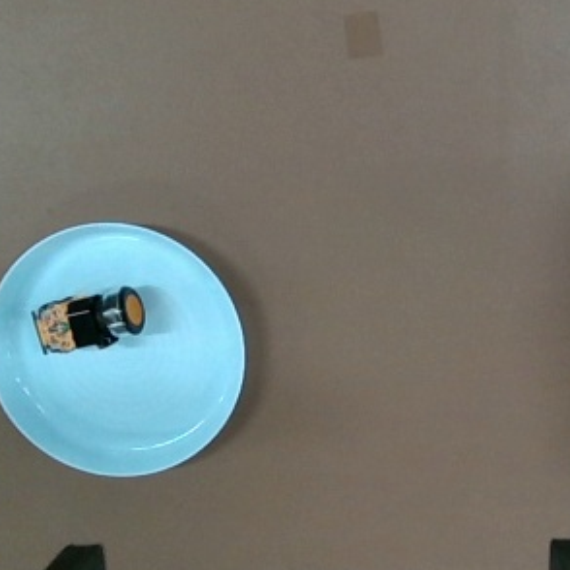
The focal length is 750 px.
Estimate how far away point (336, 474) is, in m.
0.56
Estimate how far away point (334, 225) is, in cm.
53.4
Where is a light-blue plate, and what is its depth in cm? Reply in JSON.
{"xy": [134, 406], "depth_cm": 55.5}
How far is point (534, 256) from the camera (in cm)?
53.5
